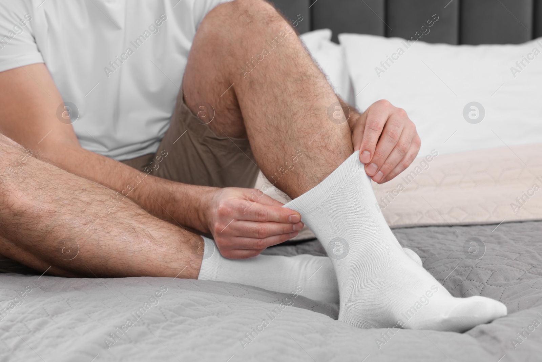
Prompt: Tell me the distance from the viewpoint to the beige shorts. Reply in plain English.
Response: Approximately 108.3 cm.

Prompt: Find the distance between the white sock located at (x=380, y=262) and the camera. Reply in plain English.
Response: Depth: 76.0 cm.

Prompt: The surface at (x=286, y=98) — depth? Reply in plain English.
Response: The camera is 84.5 cm from the surface at (x=286, y=98).

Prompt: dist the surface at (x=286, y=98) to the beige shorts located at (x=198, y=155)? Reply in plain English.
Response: Roughly 28.9 cm in a straight line.

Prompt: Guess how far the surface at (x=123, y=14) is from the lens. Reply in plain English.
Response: 114.5 cm or so.

